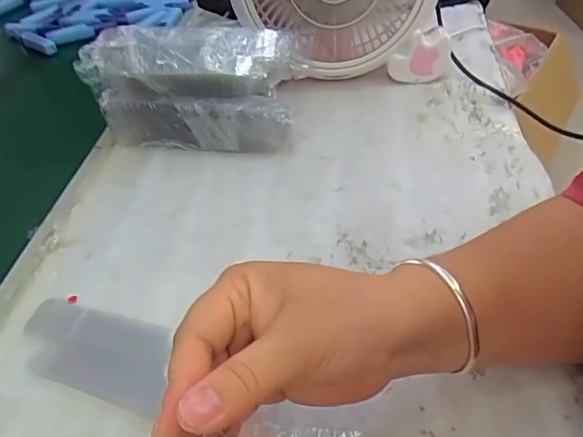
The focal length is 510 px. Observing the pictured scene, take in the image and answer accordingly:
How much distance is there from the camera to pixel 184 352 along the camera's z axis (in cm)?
20.6

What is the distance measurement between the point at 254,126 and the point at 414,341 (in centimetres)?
30.2

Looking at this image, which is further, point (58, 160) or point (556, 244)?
point (58, 160)

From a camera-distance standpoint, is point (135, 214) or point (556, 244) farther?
point (135, 214)

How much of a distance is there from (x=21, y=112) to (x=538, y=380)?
1060 mm

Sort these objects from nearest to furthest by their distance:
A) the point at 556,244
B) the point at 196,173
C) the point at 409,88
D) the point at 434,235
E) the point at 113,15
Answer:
the point at 556,244, the point at 434,235, the point at 196,173, the point at 409,88, the point at 113,15

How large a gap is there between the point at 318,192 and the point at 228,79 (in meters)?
0.141

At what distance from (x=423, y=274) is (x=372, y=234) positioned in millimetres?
143

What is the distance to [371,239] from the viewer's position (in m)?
0.399

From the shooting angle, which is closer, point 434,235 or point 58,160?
point 434,235

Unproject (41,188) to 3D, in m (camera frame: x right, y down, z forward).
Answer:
(-0.551, -0.065, 1.127)

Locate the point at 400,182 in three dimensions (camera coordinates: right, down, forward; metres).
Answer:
(0.095, -0.031, 0.442)

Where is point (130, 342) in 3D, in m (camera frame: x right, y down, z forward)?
(-0.109, 0.084, 0.347)

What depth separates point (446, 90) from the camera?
55.9 cm

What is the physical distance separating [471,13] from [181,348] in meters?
0.688

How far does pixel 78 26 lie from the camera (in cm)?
80.3

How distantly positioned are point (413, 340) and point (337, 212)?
19.6 cm

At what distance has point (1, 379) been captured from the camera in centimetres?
33.9

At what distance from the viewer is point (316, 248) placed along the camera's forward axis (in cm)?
40.1

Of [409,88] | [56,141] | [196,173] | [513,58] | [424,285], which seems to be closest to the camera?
[424,285]

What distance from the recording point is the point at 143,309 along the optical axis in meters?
0.370

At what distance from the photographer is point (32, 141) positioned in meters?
1.069

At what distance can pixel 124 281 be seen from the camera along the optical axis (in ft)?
1.305
